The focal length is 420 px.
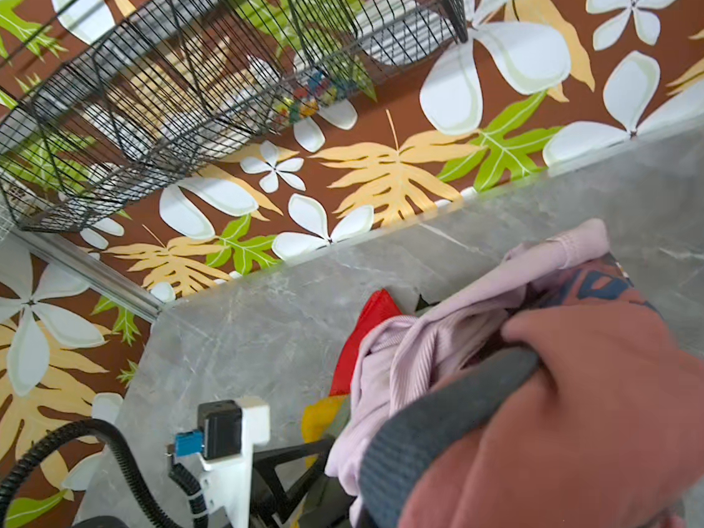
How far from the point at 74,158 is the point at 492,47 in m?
0.632

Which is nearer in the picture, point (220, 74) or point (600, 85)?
point (600, 85)

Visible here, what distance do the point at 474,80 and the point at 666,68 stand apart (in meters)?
0.229

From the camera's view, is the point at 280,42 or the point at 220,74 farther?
the point at 220,74

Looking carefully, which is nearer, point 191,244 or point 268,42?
point 268,42

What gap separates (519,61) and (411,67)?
131 millimetres

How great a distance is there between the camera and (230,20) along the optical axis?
50.1 cm

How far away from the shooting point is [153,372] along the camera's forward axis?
2.762 feet

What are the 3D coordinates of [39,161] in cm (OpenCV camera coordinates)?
(-47.4, -14.7, 70.5)

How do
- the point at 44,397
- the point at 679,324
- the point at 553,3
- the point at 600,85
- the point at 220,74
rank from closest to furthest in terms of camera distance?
the point at 679,324 < the point at 553,3 < the point at 600,85 < the point at 220,74 < the point at 44,397

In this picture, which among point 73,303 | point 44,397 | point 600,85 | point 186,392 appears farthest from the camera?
point 73,303

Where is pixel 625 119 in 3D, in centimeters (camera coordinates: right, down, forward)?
(36.5, -18.0, 52.2)

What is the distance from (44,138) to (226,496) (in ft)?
1.927

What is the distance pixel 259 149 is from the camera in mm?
645

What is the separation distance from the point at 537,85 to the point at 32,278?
0.905 meters

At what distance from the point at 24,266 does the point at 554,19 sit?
93.6 cm

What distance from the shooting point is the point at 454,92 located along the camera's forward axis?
52.9 cm

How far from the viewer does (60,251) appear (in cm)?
86.5

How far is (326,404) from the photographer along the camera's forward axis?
477mm

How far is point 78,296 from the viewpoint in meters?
0.899

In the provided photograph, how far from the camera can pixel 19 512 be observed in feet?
2.424

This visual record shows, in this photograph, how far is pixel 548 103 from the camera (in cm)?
52.1

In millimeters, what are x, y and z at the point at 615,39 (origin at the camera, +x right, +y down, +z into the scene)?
(305, -242, 452)
